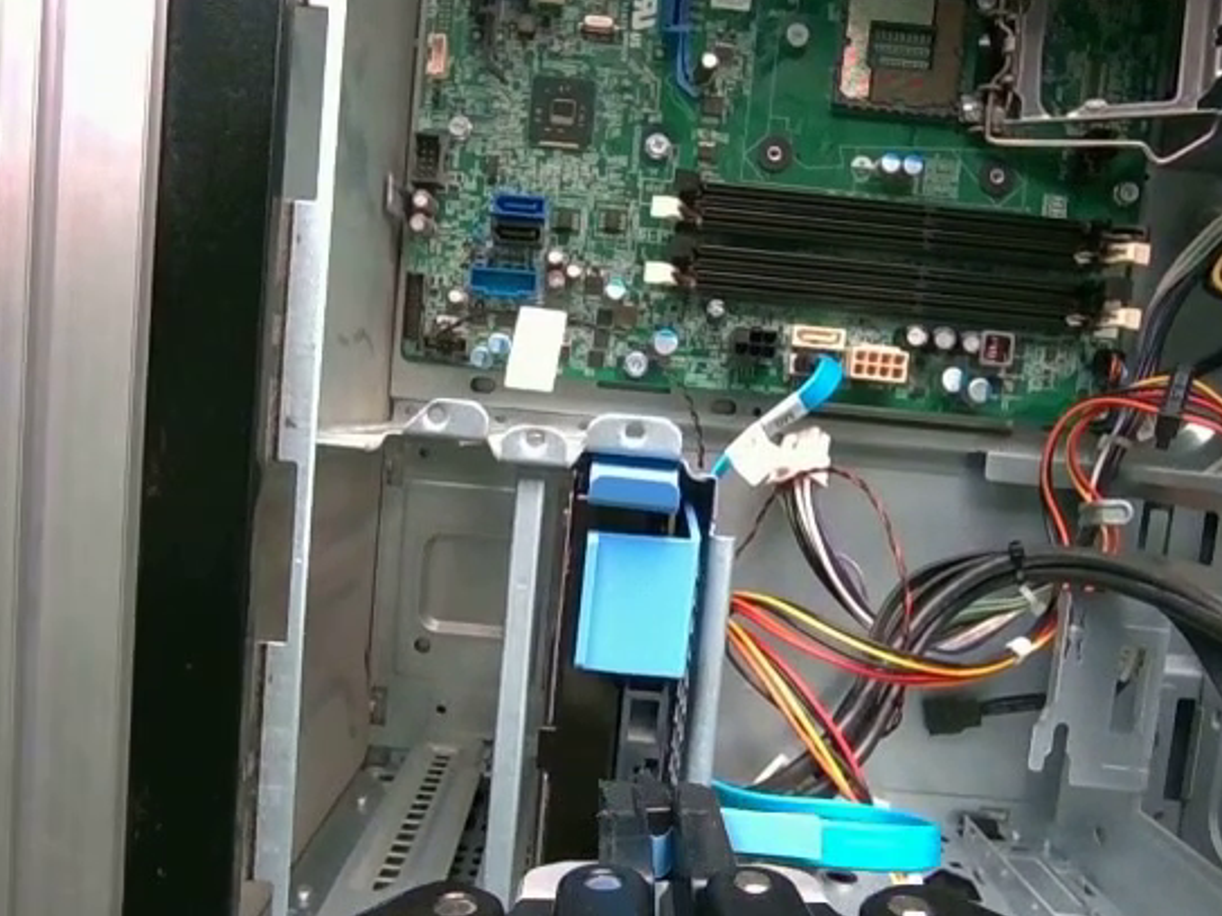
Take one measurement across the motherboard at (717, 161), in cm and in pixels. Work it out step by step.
Real span ≈ 24.2 cm
Opposite edges: (412, 149), (1145, 180)
Span in pixels = sqrt((1145 - 412)^2 + (180 - 149)^2) = 734 px
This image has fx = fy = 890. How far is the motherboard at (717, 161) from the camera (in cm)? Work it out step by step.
Distance = focal length * real span / span in pixels = 890 * 24.2 / 734 = 29.3 cm
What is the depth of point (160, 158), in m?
0.142
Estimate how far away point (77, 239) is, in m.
0.315
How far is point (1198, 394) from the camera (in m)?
0.264
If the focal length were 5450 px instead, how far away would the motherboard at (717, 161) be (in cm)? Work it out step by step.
Distance = focal length * real span / span in pixels = 5450 * 24.2 / 734 = 179.7 cm
